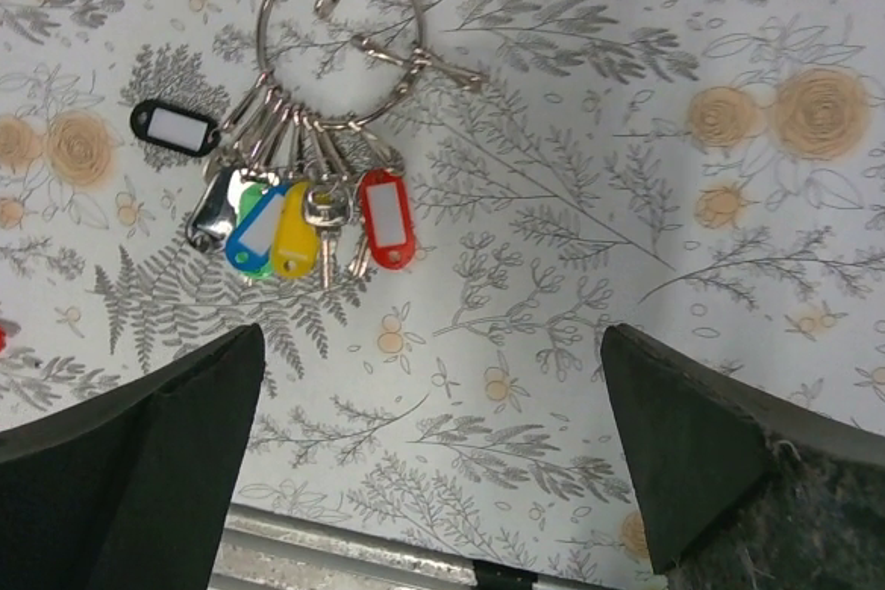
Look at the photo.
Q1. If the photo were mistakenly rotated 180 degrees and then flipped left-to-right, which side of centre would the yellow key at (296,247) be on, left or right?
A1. left

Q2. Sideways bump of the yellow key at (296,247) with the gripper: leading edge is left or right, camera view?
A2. left

